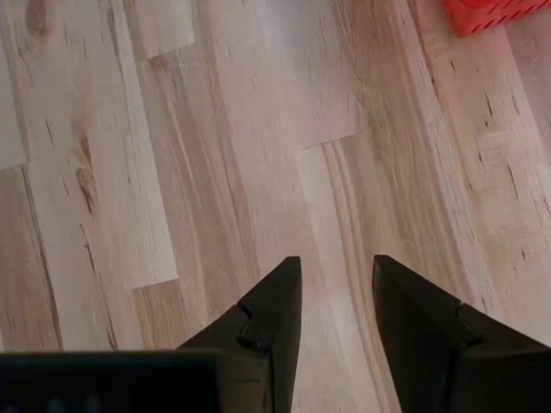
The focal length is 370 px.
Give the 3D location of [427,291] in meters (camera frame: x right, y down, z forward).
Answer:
(0.033, 0.019, 0.078)

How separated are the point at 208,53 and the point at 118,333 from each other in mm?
188

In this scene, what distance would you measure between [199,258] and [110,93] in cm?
12.7

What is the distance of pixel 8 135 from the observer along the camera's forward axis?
0.904ft

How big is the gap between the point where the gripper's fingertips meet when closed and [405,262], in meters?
0.111

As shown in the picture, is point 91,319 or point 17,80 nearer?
point 91,319

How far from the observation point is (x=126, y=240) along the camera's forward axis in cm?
24.7

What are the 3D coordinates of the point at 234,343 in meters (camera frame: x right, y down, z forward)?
(-0.006, 0.022, 0.061)

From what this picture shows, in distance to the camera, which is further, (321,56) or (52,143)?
(52,143)

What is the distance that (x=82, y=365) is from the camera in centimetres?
3.7

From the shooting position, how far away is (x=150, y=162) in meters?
0.248

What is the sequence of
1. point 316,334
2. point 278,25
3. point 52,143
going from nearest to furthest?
point 316,334 → point 278,25 → point 52,143

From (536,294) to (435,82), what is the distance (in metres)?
0.130

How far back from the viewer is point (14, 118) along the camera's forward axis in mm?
276

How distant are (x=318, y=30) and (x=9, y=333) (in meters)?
0.283

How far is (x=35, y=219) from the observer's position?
26.5 cm

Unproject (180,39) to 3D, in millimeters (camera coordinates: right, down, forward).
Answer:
(-61, -109, 250)

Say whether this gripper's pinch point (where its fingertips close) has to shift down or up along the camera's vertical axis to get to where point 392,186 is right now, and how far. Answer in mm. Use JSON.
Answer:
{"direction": "up", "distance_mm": 31}

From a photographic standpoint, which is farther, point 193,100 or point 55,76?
point 55,76

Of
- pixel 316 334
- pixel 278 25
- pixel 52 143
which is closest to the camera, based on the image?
pixel 316 334

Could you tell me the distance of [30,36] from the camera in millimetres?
278

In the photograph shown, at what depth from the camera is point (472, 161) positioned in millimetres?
200

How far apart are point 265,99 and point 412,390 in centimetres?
19.2

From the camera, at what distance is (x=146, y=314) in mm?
240

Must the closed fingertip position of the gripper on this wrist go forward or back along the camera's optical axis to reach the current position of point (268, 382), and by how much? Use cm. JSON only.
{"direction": "back", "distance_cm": 4.8}

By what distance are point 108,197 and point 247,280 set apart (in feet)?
0.355

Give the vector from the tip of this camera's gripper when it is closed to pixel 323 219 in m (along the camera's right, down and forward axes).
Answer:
(0.009, -0.011, 0.110)
